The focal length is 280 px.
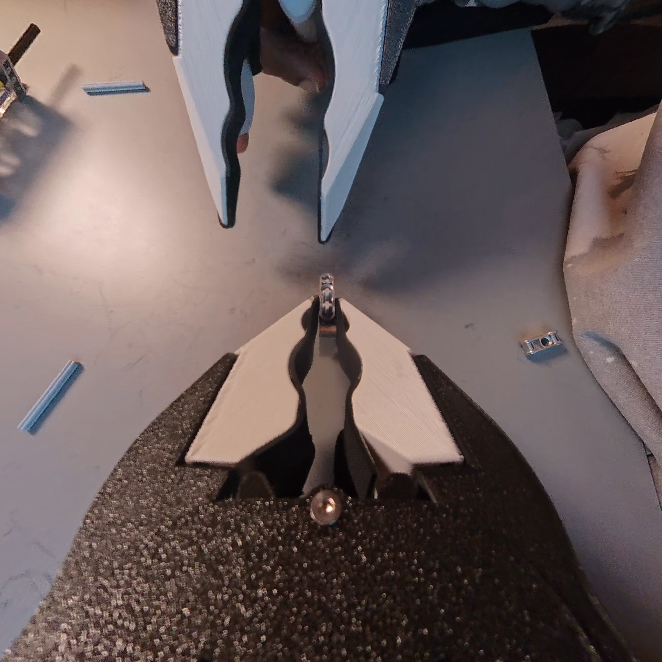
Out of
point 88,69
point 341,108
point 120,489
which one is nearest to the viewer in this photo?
point 120,489

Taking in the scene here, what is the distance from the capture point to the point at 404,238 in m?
0.180

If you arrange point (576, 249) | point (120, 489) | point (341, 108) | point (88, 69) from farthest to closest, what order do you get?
1. point (88, 69)
2. point (576, 249)
3. point (341, 108)
4. point (120, 489)

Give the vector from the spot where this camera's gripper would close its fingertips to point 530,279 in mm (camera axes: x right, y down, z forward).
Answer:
(128, -19, 25)

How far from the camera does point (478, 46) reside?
217 mm

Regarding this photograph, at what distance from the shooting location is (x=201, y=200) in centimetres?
17.8

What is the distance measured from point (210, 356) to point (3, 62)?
0.210m

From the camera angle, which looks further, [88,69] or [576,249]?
[88,69]

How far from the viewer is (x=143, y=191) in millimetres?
177

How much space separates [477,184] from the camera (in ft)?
0.627

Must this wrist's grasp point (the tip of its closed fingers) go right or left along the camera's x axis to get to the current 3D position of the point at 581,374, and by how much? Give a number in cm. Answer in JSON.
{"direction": "right", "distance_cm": 15.0}

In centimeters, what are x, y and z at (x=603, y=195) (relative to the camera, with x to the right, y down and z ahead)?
(17.7, -8.8, 18.1)

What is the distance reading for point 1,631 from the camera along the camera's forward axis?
0.413 feet

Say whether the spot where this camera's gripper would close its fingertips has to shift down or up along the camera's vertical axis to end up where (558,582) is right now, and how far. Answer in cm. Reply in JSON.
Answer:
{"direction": "down", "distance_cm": 5.6}

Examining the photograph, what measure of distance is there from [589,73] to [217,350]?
1.361ft

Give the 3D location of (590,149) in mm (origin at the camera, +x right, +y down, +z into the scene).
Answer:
(190, -133, 203)

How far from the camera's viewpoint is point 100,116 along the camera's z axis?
18.7cm

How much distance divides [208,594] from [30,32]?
0.313 m

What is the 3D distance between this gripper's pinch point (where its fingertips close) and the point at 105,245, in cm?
14.3

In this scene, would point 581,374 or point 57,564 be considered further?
point 581,374

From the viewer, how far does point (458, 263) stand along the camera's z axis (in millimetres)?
178

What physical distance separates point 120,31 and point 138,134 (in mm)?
92

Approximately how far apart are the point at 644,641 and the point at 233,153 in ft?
1.025

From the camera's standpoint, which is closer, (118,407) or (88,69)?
(118,407)

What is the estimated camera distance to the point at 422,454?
65 mm

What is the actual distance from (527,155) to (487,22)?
0.375ft

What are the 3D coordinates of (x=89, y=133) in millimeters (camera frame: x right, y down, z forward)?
(-160, -131, 184)
